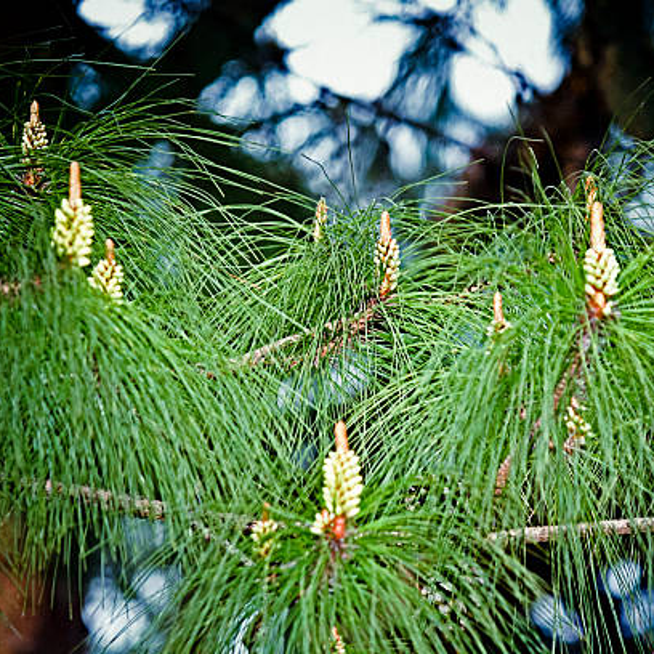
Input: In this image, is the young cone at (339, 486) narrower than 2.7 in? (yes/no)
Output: Yes.
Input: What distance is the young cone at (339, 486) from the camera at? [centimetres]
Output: 102.0 cm.
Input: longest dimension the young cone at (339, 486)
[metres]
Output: 0.085 m.
